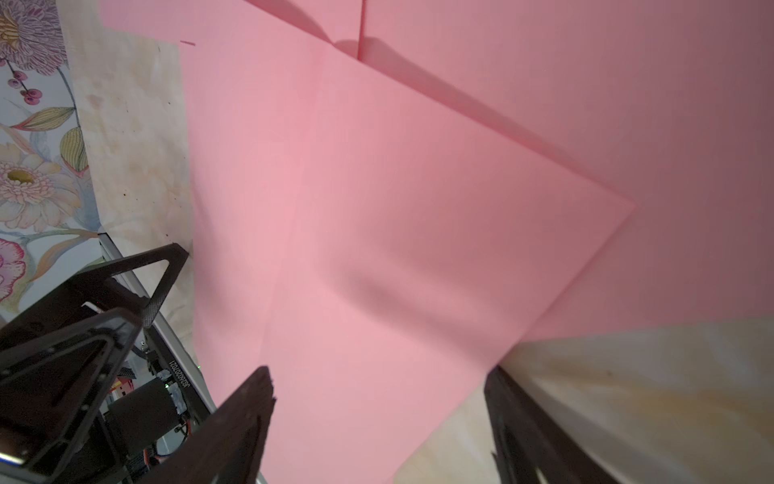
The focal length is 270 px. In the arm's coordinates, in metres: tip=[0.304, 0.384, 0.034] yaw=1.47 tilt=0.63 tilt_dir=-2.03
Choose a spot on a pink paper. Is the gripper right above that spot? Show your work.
Pink paper: pixel (393, 237)
Where the gripper would land: (410, 351)
Error right in the picture ≈ -0.007 m
Error up in the picture ≈ 0.046 m
Picture right, in the arm's axes = (cos(yaw), sin(yaw)) = (cos(1.47), sin(1.47)) = (0.101, 0.995)
Picture up, in the arm's axes = (-sin(yaw), cos(yaw)) = (-0.995, 0.101)
Move = error right · picture right + error up · picture up = -0.007 · (0.101, 0.995) + 0.046 · (-0.995, 0.101) = (-0.046, -0.002) m
New position = tip + move = (0.304, 0.384) + (-0.046, -0.002) = (0.258, 0.382) m
Length of the move = √((-0.046)² + (-0.002)²) = 0.046 m
Lined up (within 0.02 m)? 0.046 ≥ 0.02, so no
